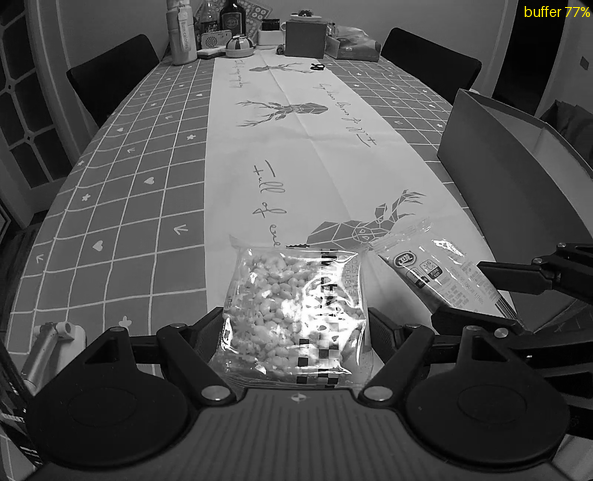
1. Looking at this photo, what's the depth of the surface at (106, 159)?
Approx. 13.3 inches.
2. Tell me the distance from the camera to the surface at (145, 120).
Approx. 16.3 inches.
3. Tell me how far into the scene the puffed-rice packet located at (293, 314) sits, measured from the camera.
Approx. 5.5 inches.
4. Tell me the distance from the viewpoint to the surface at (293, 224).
Approx. 10.5 inches.
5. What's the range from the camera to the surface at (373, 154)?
Approx. 13.9 inches.
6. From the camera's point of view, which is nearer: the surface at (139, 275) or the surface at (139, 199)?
The surface at (139, 275).
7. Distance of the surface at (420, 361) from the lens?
Approx. 2.9 inches.
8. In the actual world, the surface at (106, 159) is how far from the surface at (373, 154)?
Approx. 15.7 inches.
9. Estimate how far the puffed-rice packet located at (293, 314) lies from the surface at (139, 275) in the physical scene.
Approx. 6.5 inches.
